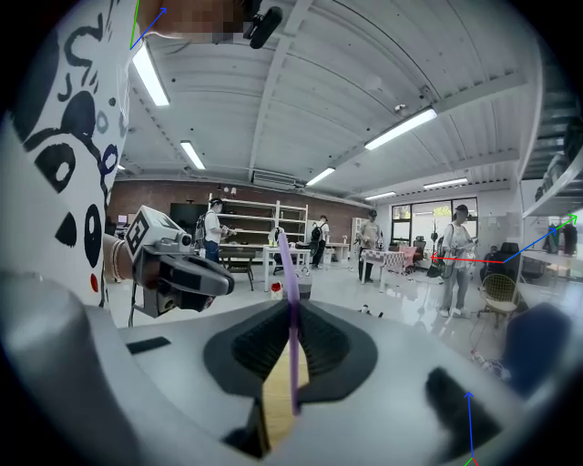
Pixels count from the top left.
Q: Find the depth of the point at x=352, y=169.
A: From the look of it, the point at x=352, y=169 is 3.52 m from the camera.
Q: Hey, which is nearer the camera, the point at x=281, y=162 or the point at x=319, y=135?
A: Checking the point at x=281, y=162 against the point at x=319, y=135, the one with less depth is the point at x=319, y=135.
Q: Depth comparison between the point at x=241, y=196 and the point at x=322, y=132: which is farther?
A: Given the point at x=241, y=196 and the point at x=322, y=132, the farther one from the lens is the point at x=241, y=196.
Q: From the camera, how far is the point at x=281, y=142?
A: The distance from the camera to the point at x=281, y=142 is 2.64 m.
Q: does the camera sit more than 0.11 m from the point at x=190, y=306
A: Yes
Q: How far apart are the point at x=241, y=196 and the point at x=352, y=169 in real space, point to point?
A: Measured in 3D, the distance from the point at x=241, y=196 to the point at x=352, y=169 is 3.55 m.
